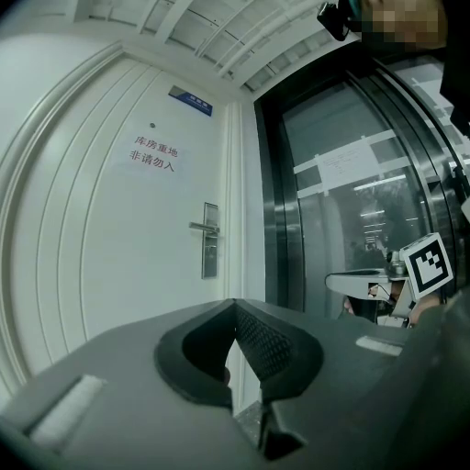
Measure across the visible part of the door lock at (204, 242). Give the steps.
True span ≈ 31.4 cm
Edge pixels: (204, 205), (204, 278)
Span in pixels = 278 - 205 = 73 px
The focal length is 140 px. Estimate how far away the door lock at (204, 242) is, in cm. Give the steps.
Depth = focal length × true span / span in pixels = 140 × 31.4 / 73 = 60.2 cm
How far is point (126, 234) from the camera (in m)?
0.382
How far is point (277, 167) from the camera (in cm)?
87.1
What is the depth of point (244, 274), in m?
0.611
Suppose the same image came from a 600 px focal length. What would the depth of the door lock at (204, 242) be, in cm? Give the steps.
Depth = focal length × true span / span in pixels = 600 × 31.4 / 73 = 258.1 cm
